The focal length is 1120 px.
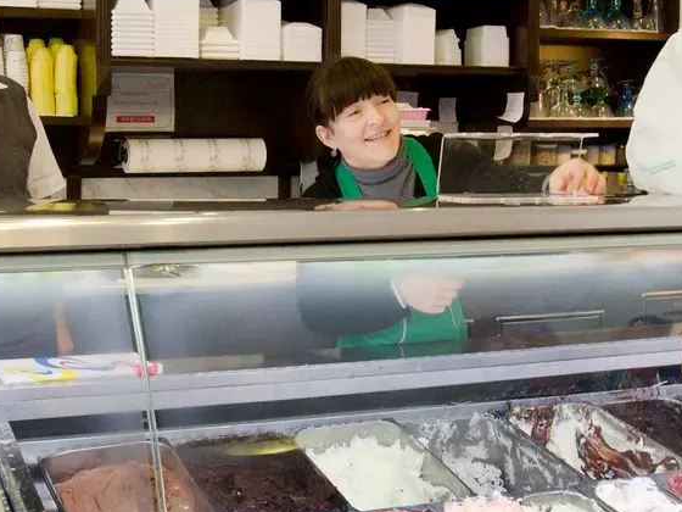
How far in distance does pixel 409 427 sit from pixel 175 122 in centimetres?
311

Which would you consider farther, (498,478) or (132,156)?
(132,156)

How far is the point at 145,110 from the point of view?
494 cm

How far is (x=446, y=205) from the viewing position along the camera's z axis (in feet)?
6.41

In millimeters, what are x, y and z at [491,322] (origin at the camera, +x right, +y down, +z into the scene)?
(279, 123, 2068)

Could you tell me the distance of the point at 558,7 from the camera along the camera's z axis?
18.1 ft

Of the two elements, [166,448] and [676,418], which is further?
[676,418]

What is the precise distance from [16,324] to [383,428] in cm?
73

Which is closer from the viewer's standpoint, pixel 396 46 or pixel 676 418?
pixel 676 418

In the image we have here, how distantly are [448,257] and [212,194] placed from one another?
3.27 m

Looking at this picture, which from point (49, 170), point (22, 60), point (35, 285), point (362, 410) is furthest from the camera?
point (22, 60)

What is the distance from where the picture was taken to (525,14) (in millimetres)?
5120

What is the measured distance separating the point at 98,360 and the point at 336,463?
1.81ft

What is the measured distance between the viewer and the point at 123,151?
4803 mm

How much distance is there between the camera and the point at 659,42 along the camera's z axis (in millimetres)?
5781

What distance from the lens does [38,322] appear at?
1.78 meters

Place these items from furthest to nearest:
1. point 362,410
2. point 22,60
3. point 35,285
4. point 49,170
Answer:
point 22,60, point 49,170, point 362,410, point 35,285

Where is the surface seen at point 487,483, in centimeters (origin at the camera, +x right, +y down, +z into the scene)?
(28, 44, 212)

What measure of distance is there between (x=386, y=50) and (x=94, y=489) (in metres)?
3.42

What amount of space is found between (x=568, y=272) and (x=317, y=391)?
0.55 metres

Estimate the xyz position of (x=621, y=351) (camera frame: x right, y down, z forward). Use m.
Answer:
(0.53, 0.18, 2.10)

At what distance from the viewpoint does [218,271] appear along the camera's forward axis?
185 centimetres

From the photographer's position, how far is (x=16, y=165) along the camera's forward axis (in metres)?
3.62
